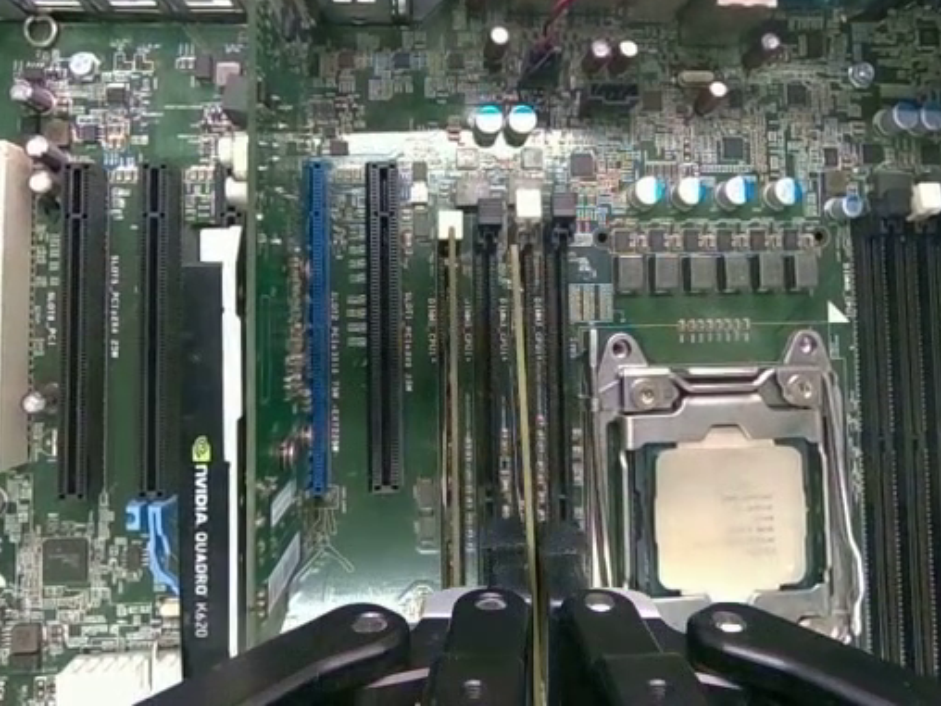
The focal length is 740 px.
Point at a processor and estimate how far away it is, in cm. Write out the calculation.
Pixel: (728, 514)
Endpoints: (652, 516), (806, 516)
Span in the image = 806 - 652 = 154 px
Physical span ~ 4.4 cm
Depth = focal length * physical span / span in the image = 740 * 4.4 / 154 = 21.1 cm
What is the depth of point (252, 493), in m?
0.134
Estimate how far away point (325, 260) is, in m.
0.205
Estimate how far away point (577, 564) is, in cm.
14.0
